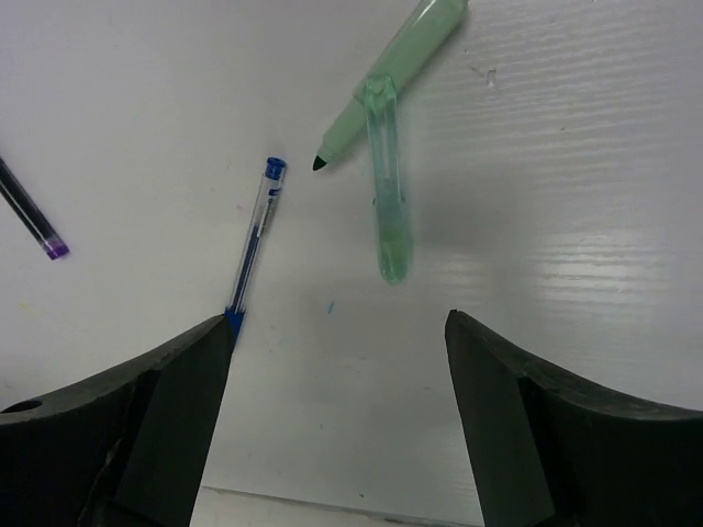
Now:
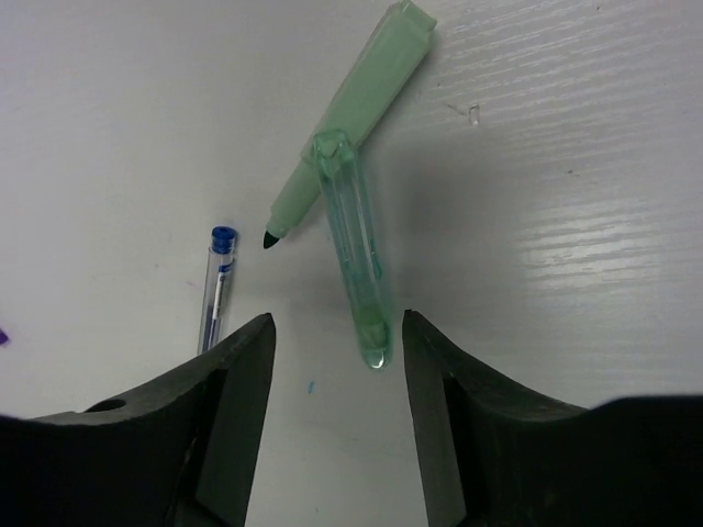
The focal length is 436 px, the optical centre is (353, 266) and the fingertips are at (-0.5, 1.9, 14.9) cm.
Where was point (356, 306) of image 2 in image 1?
[381, 229]
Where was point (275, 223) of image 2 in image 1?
[325, 148]
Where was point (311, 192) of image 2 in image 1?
[357, 126]
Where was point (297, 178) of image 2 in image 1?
[348, 111]
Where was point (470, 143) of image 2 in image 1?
[486, 99]
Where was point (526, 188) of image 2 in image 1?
[527, 140]
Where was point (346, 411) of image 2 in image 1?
[359, 330]
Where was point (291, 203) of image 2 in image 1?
[340, 134]
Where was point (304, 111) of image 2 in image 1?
[357, 63]
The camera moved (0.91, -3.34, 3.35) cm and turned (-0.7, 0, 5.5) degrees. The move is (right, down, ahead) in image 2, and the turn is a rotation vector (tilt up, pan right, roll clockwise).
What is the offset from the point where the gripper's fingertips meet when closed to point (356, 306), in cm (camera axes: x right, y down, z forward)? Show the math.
In image 1: (381, 229)
Lens distortion: small
With the camera's turn undone = (381, 229) rotated by (0.7, 0, -5.5) degrees = (377, 221)
Disparity in y = 221 − 306 = -85 px
Pixels from centre = 221 − 266 = -45 px
Depth = (focal length × move down − pixels from centre × move ahead) ÷ disparity = (436 × (-3.34) − (-45) × 3.35) ÷ (-85) = (-1456.24 − (-150.75)) ÷ (-85) = -1305.49 ÷ (-85) = 15.4 cm
Right of the camera = (x − centre x) × depth ÷ focal length = (356 − 353) × 15.4 ÷ 436 = 0.1 cm
Down from the camera = (y − centre y) × depth ÷ focal length = (306 − 266) × 15.4 ÷ 436 = 1.4 cm
From the fingertips = (right, down, depth) − fingertips = (0.1, 1.4, 15.4) − (-0.5, 1.9, 14.9) = (0.6, -0.5, 0.5) cm
Between the fingers? maybe
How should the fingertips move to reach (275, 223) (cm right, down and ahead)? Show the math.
In image 1: (325, 148)
Lens distortion: small
With the camera's turn undone = (325, 148) rotated by (0.7, 0, -5.5) degrees = (313, 146)
Disparity in y = 146 − 223 = -77 px
Pixels from centre = 146 − 266 = -120 px
Depth = (focal length × move down − pixels from centre × move ahead) ÷ disparity = (436 × (-3.34) − (-120) × 3.35) ÷ (-77) = (-1456.24 − (-402)) ÷ (-77) = -1054.24 ÷ (-77) = 13.7 cm
Right of the camera = (x − centre x) × depth ÷ focal length = (275 − 353) × 13.7 ÷ 436 = -2.5 cm
Down from the camera = (y − centre y) × depth ÷ focal length = (223 − 266) × 13.7 ÷ 436 = -1.4 cm
From the fingertips = (right, down, depth) − fingertips = (-2.5, -1.4, 13.7) − (-0.5, 1.9, 14.9) = (-2.0, -3.3, -1.2) cm
Between the fingers? no
